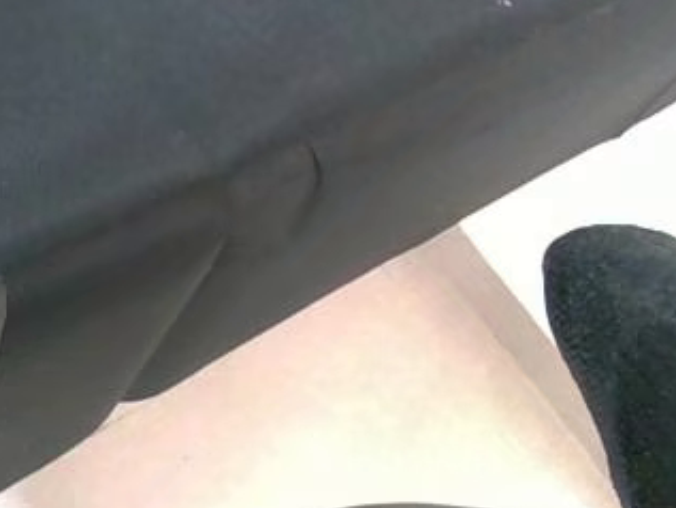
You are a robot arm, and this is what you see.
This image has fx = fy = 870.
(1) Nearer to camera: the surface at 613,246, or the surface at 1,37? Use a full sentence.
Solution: Comparing how far the surface at 613,246 and the surface at 1,37 are from the camera, the nearer is the surface at 613,246.
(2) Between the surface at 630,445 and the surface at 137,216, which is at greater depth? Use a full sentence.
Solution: Out of the surface at 630,445 and the surface at 137,216, the one further from the camera is the surface at 137,216.
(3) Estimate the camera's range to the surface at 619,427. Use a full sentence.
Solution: From where the picture was taken, the surface at 619,427 is about 9.2cm away.
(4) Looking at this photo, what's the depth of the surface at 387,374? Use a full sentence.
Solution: The distance between the lens and the surface at 387,374 is 105.1cm.
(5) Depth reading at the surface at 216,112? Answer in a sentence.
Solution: The distance between the camera and the surface at 216,112 comes out to 17.6cm.
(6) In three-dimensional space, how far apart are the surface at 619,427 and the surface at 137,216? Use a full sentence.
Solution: Measured in 3D, the distance from the surface at 619,427 to the surface at 137,216 is 10.0cm.
